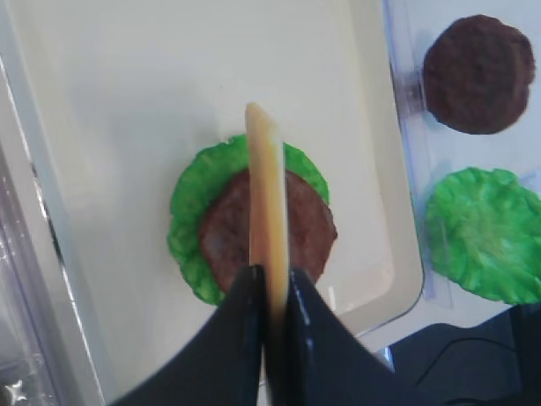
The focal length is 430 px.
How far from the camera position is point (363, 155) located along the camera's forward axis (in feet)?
1.137

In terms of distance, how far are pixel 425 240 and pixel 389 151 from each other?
0.300 ft

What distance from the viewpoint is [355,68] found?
1.093 ft

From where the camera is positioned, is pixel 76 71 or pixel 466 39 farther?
pixel 466 39

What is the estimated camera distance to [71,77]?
0.848ft

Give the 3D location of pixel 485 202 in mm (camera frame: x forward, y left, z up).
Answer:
(345, -171, 1)

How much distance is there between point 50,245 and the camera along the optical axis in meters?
0.258

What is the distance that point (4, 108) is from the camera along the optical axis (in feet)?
0.797

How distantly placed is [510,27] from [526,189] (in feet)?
0.373

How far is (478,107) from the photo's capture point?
31.9cm

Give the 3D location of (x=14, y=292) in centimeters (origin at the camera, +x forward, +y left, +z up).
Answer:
(25.3, 14.7, -5.2)

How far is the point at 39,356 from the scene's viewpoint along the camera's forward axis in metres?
0.261

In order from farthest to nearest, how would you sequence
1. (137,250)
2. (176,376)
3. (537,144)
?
1. (537,144)
2. (137,250)
3. (176,376)

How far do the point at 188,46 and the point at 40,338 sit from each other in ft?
0.666

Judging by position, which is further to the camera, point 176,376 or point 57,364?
point 57,364

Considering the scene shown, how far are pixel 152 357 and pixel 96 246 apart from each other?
0.084m

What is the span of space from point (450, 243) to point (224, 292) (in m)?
0.214

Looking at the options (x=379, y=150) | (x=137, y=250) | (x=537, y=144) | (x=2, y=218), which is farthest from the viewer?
(x=537, y=144)

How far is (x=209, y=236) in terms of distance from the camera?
0.841ft

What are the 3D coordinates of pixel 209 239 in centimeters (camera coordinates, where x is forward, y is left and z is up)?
(25.6, 3.6, -2.1)

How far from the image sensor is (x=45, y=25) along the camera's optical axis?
251mm

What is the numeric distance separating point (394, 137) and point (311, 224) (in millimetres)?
107

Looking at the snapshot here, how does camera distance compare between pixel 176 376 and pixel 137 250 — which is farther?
pixel 137 250
